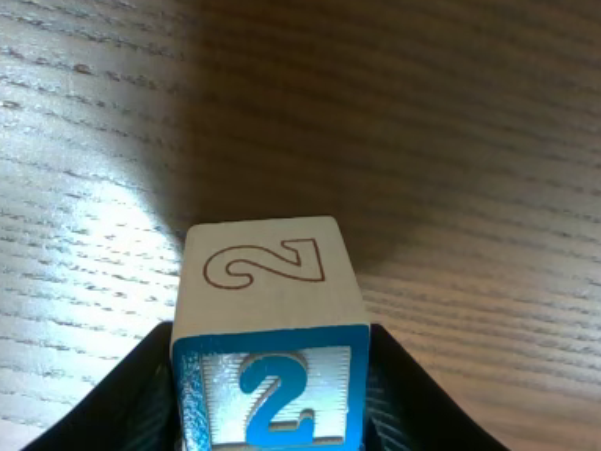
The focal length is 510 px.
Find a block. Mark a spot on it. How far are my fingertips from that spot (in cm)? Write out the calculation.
Where the fingertips would meet: pixel (261, 349), depth ≈ 9.5 cm
Block: pixel (270, 333), depth ≈ 7.4 cm
Ahead = object depth - fingertip depth = 7.4 - 9.5 = -2.1 cm
Right of the fingertips ≈ 0.2 cm
Down from the fingertips ≈ -1.0 cm
Straight-line distance = √(ahead² + right² + down²) = √((-2.1)² + 0.2² + (-1.0)²) = 2.3 cm
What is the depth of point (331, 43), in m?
0.09
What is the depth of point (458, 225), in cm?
10.3
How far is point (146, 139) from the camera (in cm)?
9.1
